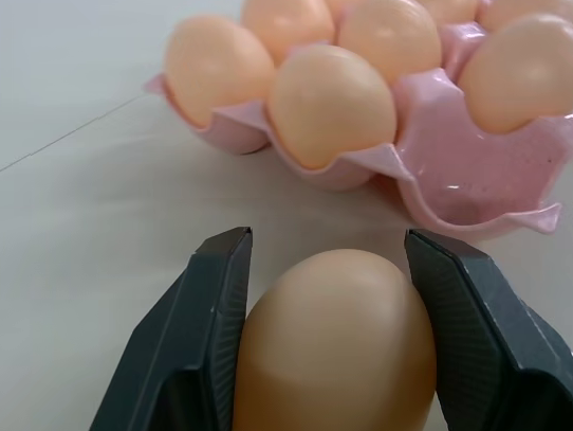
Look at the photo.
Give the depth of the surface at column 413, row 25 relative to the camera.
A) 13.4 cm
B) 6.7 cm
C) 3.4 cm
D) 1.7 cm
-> A) 13.4 cm
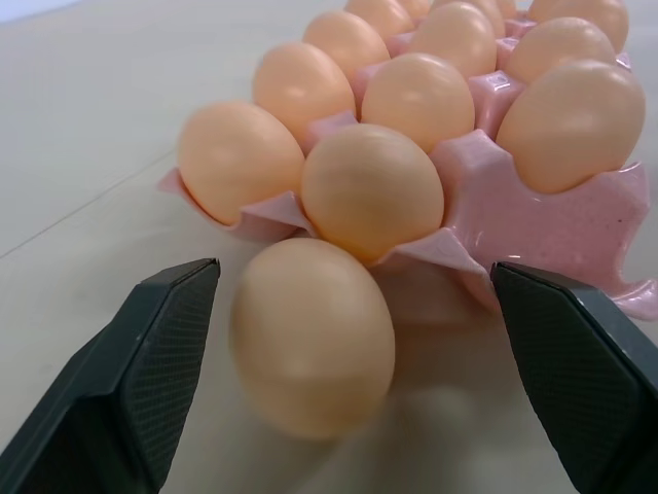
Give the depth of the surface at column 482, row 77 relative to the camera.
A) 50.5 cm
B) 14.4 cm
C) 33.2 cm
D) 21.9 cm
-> B) 14.4 cm
